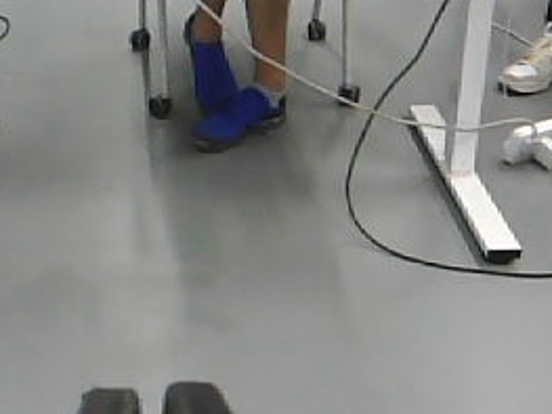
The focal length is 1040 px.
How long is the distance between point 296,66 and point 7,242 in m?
1.097

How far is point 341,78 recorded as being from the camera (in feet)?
8.968

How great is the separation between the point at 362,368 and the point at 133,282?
0.456 metres

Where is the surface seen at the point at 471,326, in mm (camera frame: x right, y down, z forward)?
(317, 197, 1774)

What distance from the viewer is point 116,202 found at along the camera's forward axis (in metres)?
2.146

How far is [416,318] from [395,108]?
89.1cm

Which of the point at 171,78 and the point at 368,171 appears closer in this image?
the point at 368,171

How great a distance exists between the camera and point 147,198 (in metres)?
2.166

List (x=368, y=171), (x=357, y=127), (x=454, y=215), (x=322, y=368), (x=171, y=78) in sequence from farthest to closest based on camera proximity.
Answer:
(x=171, y=78), (x=357, y=127), (x=368, y=171), (x=454, y=215), (x=322, y=368)

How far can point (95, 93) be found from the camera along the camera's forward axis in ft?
8.808

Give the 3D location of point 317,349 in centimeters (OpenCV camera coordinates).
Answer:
(6.6, 23.1, 170.2)

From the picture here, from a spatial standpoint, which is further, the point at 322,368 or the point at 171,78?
the point at 171,78

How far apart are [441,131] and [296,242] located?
1.675 feet

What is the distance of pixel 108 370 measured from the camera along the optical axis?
1.634 metres

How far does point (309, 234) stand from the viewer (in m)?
2.041

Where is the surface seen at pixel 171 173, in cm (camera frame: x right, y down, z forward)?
(-22.9, -7.4, 226.5)

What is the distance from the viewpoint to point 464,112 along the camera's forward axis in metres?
2.140

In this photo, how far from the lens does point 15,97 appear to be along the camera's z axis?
2.665 meters

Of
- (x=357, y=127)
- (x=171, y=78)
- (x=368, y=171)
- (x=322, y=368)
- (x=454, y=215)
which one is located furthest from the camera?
(x=171, y=78)

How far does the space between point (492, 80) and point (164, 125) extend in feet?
2.835

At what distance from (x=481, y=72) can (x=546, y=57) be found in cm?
62.1

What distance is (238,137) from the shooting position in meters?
2.374

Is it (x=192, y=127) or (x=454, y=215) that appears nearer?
(x=454, y=215)
